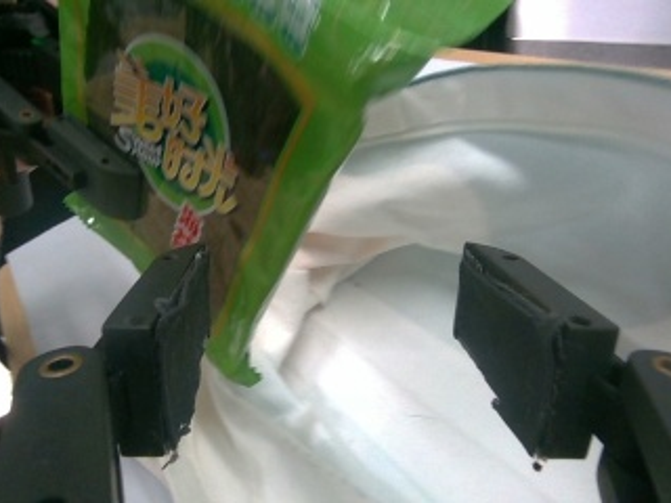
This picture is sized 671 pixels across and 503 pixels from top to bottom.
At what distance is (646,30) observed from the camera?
1.54 meters

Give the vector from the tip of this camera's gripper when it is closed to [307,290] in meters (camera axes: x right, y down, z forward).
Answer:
(-0.016, 0.016, 0.156)

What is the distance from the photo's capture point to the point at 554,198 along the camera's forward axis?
0.22 m

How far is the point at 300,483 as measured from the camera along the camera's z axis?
187mm

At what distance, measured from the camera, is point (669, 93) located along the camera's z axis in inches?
6.27

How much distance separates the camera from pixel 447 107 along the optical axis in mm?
233

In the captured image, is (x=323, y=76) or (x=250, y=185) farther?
(x=250, y=185)

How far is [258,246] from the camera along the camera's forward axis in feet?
0.43

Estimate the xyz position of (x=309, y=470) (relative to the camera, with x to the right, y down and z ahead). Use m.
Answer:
(-0.011, 0.092, 0.191)

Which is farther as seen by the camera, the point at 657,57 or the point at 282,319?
the point at 657,57

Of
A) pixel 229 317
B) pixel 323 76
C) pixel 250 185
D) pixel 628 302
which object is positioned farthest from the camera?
pixel 628 302

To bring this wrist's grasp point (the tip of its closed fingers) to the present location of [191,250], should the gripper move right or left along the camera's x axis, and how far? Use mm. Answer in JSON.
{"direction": "left", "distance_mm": 29}

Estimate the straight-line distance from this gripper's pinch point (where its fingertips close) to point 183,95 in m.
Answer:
0.07

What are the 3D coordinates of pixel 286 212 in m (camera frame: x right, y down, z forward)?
(-0.013, -0.010, 0.121)

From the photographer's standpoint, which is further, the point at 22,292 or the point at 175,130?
the point at 22,292

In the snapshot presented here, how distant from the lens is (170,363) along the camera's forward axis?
0.07m

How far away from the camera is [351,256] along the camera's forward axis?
0.28 meters

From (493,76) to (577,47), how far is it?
178.4 cm

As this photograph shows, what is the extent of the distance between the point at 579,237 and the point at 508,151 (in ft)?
0.18

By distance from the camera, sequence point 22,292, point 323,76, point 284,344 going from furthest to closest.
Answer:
point 22,292 → point 284,344 → point 323,76

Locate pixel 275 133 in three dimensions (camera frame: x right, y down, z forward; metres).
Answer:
(-0.015, -0.030, 0.114)

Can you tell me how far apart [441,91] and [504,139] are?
0.126ft

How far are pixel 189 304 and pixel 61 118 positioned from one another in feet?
0.38

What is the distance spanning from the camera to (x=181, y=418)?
7.5cm

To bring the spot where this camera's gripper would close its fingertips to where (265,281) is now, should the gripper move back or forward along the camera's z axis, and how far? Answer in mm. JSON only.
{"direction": "forward", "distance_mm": 21}

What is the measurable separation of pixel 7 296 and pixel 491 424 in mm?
428
